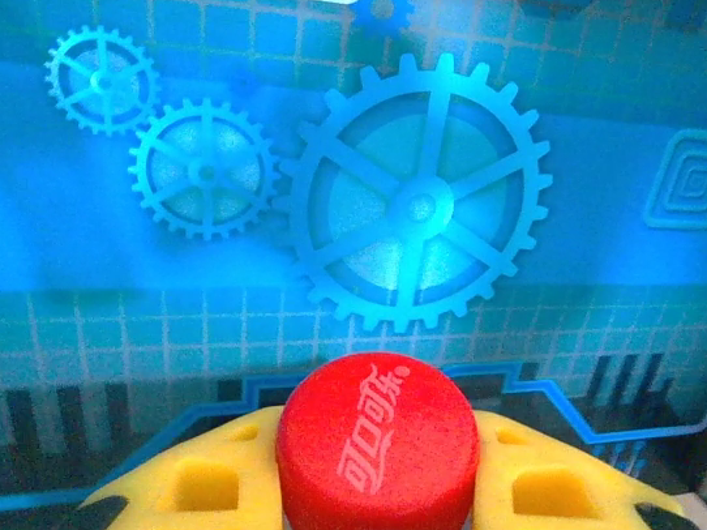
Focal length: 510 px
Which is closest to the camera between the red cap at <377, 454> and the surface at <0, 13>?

red cap at <377, 454>

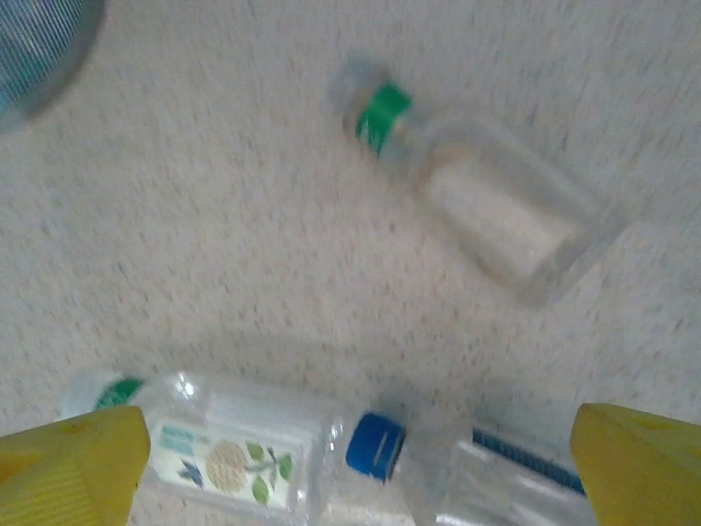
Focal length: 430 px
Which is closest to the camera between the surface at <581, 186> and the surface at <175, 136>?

surface at <581, 186>

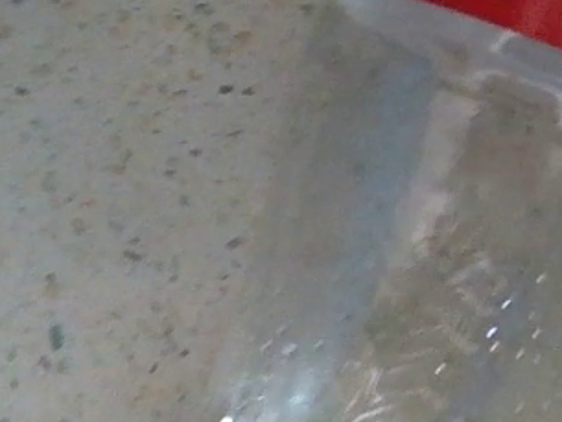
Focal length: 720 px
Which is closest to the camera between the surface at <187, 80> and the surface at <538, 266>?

surface at <538, 266>

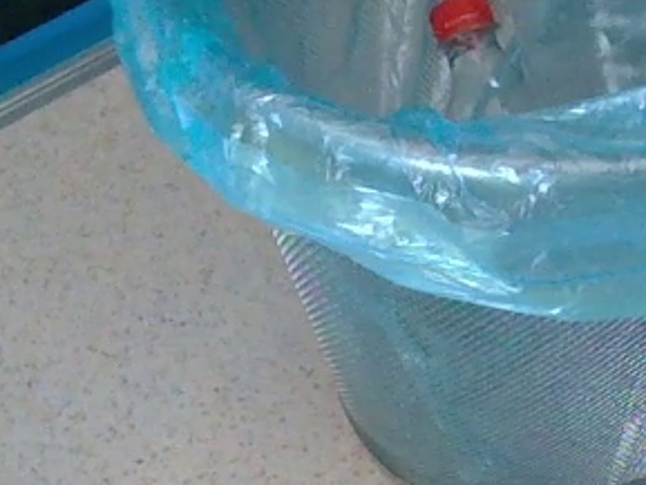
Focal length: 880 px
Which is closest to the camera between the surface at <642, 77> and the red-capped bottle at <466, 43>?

surface at <642, 77>

